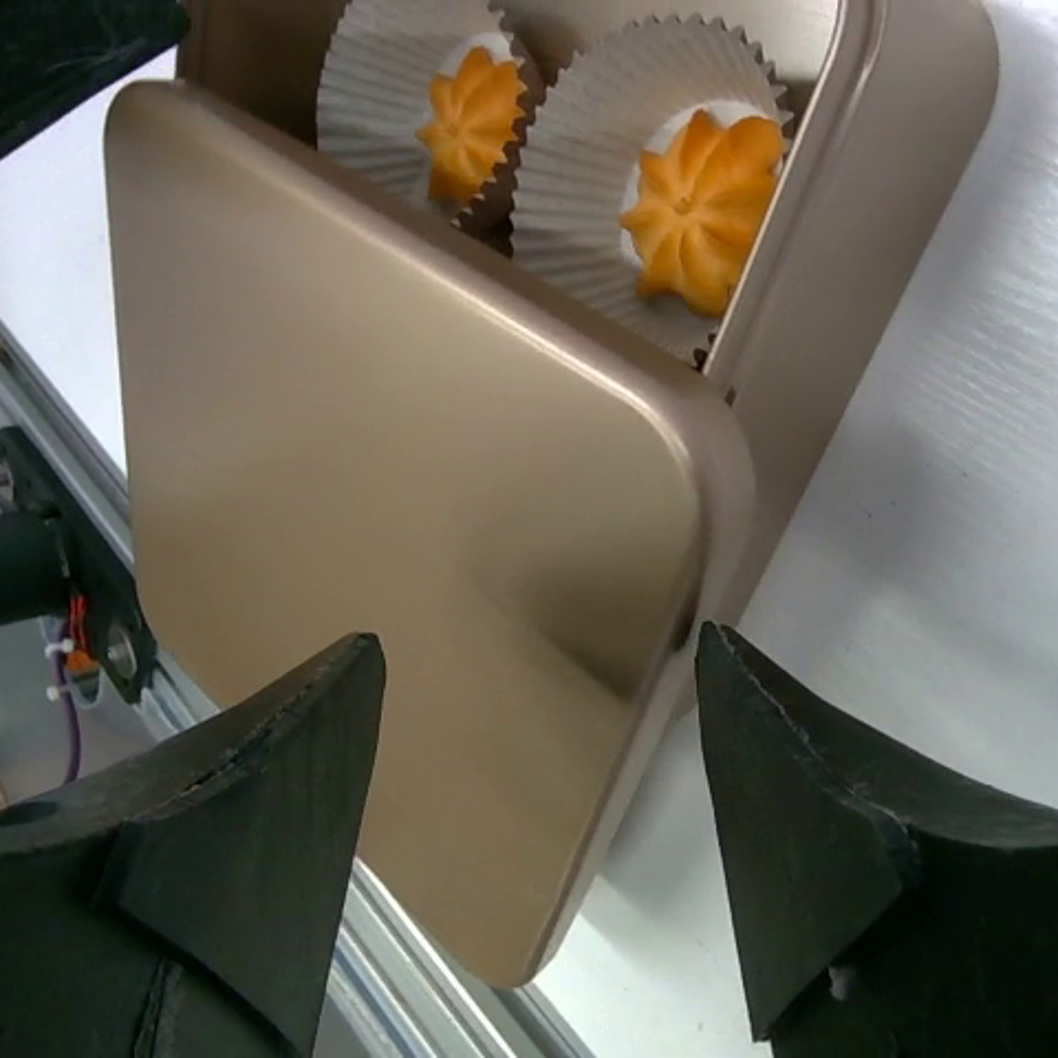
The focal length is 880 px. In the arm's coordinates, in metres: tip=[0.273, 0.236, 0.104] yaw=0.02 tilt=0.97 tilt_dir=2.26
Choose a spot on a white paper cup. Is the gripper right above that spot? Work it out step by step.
White paper cup: pixel (624, 98)
Where the gripper would land: (579, 634)
Error right in the picture ≈ -0.029 m (measured in the arm's xy plane; from this camera angle, the point appears right of the landing spot)
Error up in the picture ≈ 0.108 m
Picture right, in the arm's axes = (cos(yaw), sin(yaw)) = (cos(0.02), sin(0.02)) = (1.000, 0.020)
Picture up, in the arm's axes = (-sin(yaw), cos(yaw)) = (-0.020, 1.000)
Move = error right × picture right + error up × picture up = -0.029 × (1.000, 0.020) + 0.108 × (-0.020, 1.000) = (-0.031, 0.107) m
Goal = tip + move = (0.273, 0.236) + (-0.031, 0.107) = (0.242, 0.343) m
Distance to move = √((-0.031)² + 0.107²) = 0.111 m
Lined up (within 0.02 m)? 0.111 ≥ 0.02, so no
